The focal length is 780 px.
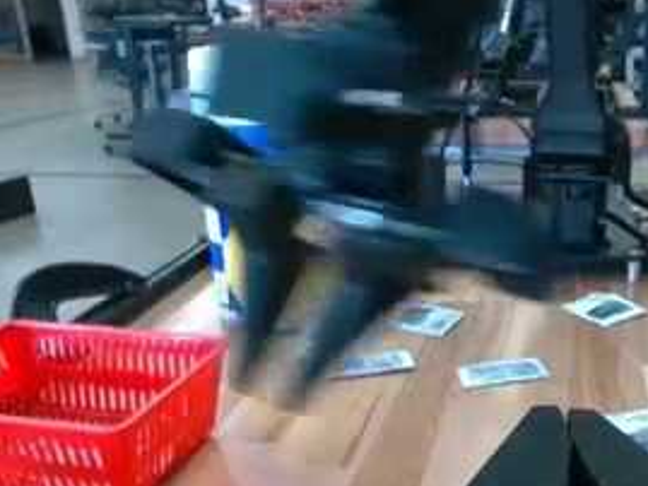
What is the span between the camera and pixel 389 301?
308 mm

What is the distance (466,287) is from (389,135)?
43.2 cm

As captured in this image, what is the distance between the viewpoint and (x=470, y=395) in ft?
1.651

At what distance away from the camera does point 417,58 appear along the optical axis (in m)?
0.293

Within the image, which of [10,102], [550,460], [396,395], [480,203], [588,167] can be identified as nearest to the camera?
[550,460]

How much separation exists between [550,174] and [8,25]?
5.175 metres

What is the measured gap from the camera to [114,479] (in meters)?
0.416

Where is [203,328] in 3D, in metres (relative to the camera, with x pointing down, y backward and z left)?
(0.069, -0.655, 0.092)

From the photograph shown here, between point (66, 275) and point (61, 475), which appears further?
point (66, 275)

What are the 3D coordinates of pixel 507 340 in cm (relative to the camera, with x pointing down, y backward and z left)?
(7.4, -58.3, -13.9)

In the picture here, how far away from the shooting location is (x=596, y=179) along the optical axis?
0.696 meters

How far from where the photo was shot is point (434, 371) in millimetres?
545

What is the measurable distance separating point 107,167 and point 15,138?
522 millimetres

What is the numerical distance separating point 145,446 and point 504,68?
1.447 m

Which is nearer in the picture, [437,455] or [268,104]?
[268,104]

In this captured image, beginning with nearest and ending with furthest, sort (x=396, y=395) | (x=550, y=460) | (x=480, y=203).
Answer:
(x=550, y=460) → (x=480, y=203) → (x=396, y=395)

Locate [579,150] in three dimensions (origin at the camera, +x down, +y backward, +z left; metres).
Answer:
(-0.086, -0.686, -0.229)

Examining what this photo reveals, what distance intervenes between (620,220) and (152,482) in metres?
0.493

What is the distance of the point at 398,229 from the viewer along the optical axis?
279 millimetres

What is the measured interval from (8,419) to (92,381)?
4.28 inches

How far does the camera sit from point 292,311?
32.9 cm

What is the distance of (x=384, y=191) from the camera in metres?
0.293
